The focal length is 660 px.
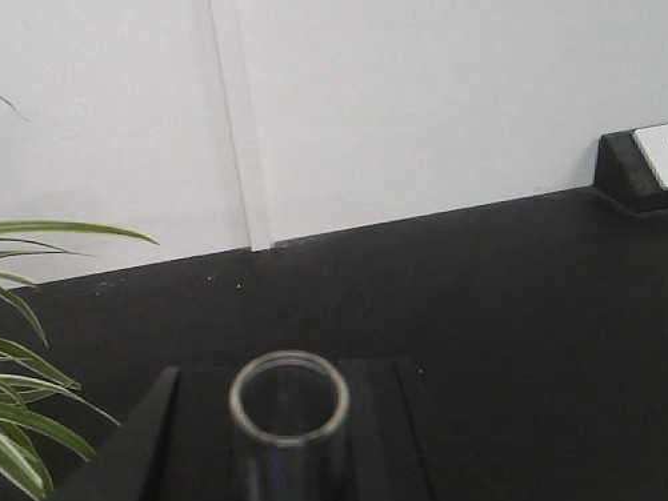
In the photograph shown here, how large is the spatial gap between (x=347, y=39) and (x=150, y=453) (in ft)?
2.26

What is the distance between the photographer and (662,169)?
815 mm

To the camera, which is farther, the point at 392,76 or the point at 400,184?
the point at 400,184

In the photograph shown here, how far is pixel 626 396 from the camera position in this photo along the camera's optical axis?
21.87 inches

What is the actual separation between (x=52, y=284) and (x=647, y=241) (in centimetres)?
68.3

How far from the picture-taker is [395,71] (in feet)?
2.47

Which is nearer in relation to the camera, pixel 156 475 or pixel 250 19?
pixel 156 475

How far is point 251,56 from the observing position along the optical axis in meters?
0.71

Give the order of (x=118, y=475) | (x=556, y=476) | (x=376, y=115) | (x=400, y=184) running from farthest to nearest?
(x=400, y=184), (x=376, y=115), (x=556, y=476), (x=118, y=475)

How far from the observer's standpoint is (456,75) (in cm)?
77.2

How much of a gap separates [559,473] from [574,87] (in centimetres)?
49.4

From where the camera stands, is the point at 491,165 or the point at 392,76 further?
the point at 491,165

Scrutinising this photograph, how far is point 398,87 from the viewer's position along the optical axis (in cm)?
76.3

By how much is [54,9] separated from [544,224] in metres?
0.59

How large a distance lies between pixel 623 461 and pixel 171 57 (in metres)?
0.56

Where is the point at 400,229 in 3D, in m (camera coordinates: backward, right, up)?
(-0.825, 0.082, 0.026)

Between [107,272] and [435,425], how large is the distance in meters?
0.76

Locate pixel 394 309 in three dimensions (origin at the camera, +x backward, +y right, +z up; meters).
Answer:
(-0.681, 0.061, -0.061)

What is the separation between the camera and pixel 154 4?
0.66 meters

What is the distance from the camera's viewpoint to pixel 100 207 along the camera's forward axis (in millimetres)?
754

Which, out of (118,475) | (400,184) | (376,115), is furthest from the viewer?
(400,184)

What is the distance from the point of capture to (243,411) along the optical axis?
0.288ft

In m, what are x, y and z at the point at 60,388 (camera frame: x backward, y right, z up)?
(-0.594, -0.252, -0.128)
